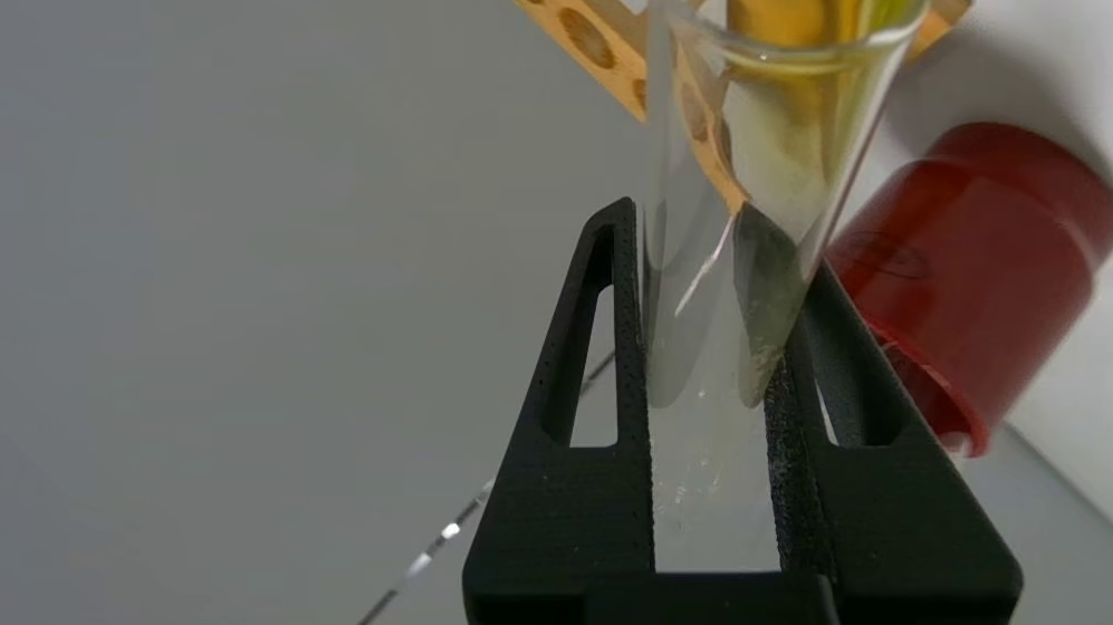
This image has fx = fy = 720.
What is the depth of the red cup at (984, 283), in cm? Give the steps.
Physical size: about 7.3 cm
Opposite edges: (869, 202), (1062, 337)
Size in pixels = sqrt((1062 - 869)^2 + (337 - 202)^2) = 236 px
Distance = focal length * physical size / size in pixels = 720 * 7.3 / 236 = 22.3 cm
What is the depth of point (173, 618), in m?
0.36
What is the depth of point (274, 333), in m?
0.39
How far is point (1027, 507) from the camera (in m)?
0.43
